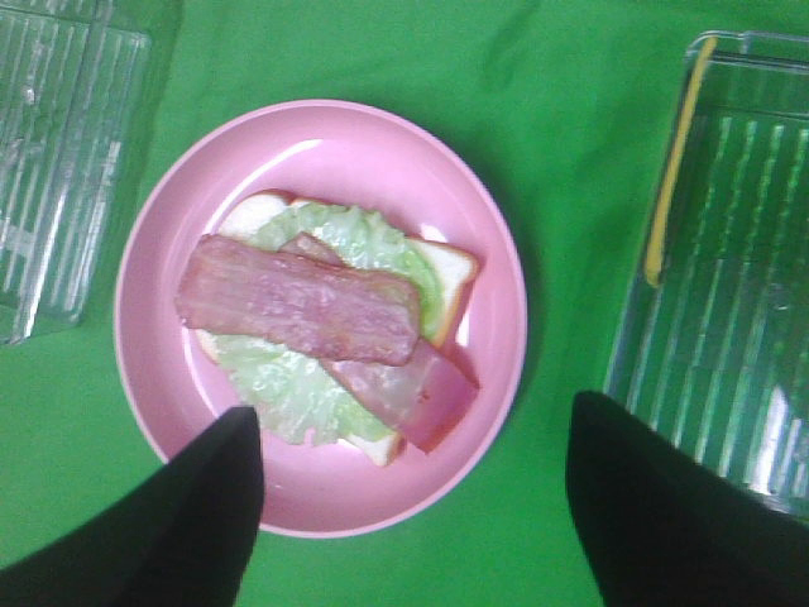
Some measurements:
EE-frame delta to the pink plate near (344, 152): left 0.03 metres, up 0.02 metres, forward 0.23 metres
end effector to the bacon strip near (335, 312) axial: 0.17 metres
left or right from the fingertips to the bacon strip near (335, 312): left
